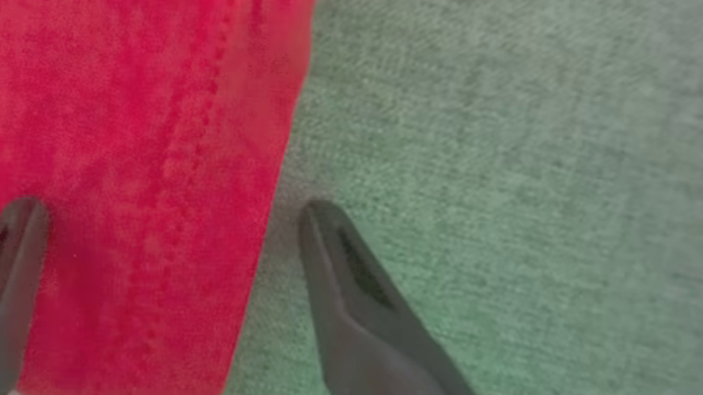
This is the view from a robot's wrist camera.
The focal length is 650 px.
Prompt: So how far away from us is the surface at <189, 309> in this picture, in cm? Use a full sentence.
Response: The range from the camera to the surface at <189, 309> is 10.3cm.

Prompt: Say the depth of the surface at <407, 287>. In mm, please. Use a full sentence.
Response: The surface at <407, 287> has a depth from the camera of 111mm.

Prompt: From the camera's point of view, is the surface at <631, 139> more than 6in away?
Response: Nope

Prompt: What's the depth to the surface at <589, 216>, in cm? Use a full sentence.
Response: The depth of the surface at <589, 216> is 11.5cm.

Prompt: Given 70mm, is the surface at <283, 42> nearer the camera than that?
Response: Nope

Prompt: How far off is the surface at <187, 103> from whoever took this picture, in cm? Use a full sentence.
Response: In camera coordinates, the surface at <187, 103> has a depth of 9.7cm.

